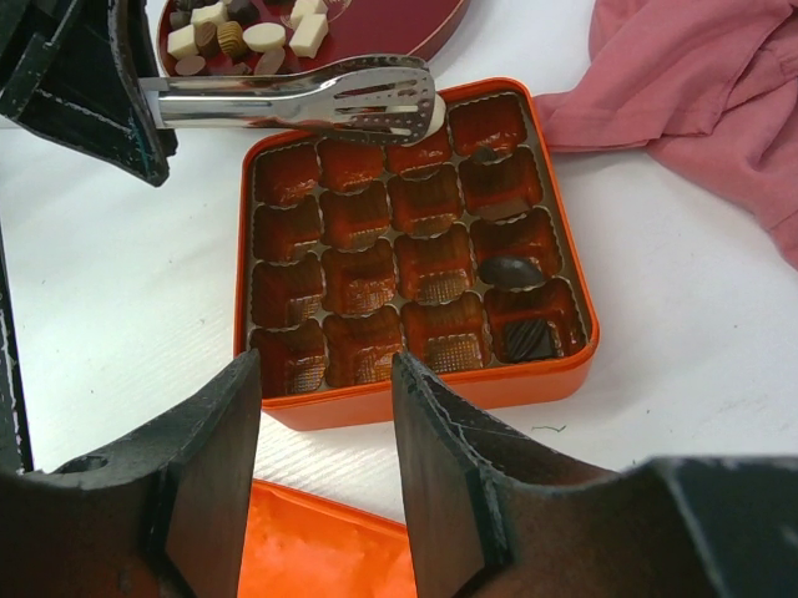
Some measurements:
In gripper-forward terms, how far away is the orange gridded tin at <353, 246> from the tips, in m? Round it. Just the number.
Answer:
0.17
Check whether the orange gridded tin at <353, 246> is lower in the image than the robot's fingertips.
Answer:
no
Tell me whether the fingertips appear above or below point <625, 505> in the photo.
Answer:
above
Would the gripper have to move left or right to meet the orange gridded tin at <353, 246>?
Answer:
right
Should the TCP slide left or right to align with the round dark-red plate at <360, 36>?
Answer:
right
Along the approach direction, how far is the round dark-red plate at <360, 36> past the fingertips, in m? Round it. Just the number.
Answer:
0.37
